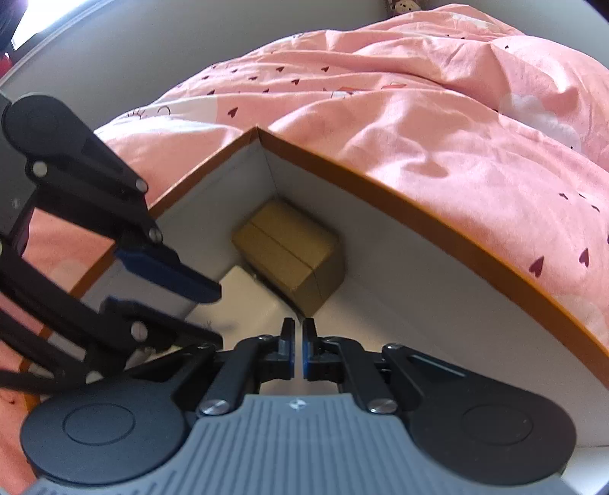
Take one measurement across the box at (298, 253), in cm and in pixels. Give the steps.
Actual span: about 7.8 cm
Edges: (255, 214), (336, 289)
Span in the image = sqrt((336 - 255)^2 + (289 - 214)^2) = 110 px
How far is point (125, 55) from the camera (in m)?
0.77
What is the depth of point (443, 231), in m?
0.10
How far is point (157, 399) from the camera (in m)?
0.05
